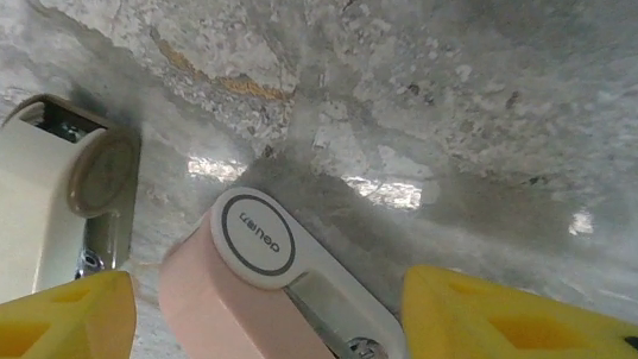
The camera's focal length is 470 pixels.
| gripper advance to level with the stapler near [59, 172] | 0.9 in |
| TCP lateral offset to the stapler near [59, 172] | Left: 1.9 in |
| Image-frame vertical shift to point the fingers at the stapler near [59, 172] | Up |
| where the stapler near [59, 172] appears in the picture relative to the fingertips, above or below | Above |
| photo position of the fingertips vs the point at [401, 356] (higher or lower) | Higher |
